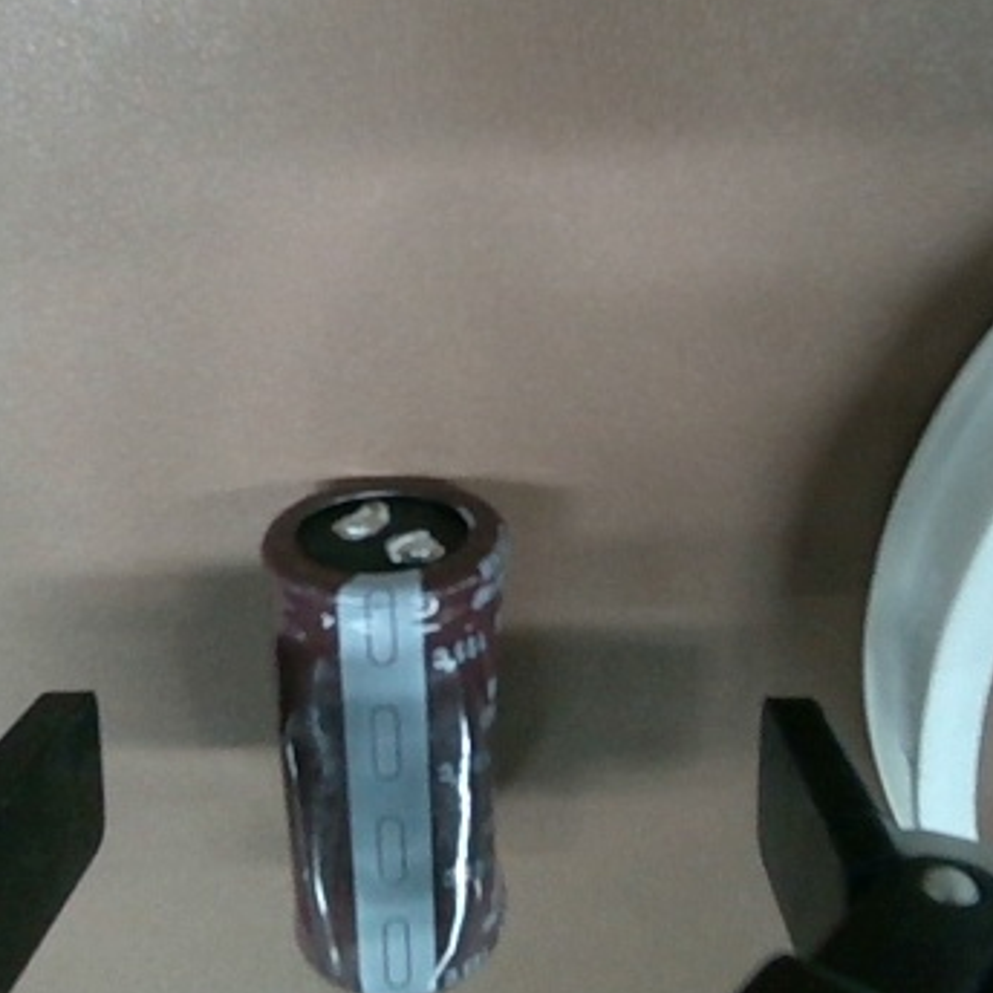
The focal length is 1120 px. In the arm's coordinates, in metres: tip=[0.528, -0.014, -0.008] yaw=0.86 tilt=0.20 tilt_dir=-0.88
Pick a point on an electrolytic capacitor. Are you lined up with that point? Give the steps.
Electrolytic capacitor: pixel (391, 844)
Spot straight below the gripper: (429, 758)
Offset right in the picture ≈ -0.002 m
Offset up in the picture ≈ 0.009 m (as if seen from straight overhead; perspective puts the point's pixel below the landing spot)
Picture right, in the arm's axes = (cos(yaw), sin(yaw)) = (cos(0.86), sin(0.86)) = (0.652, 0.758)
Picture up, in the arm's axes = (-sin(yaw), cos(yaw)) = (-0.758, 0.652)
Move = offset right × picture right + offset up × picture up = -0.002 × (0.652, 0.758) + 0.009 × (-0.758, 0.652) = (-0.008, 0.004) m
Goal = tip + move = (0.528, -0.014) + (-0.008, 0.004) = (0.520, -0.010) m
Distance to move = √((-0.008)² + 0.004²) = 0.009 m
Lined up (within 0.02 m)? 0.009 < 0.02, so yes
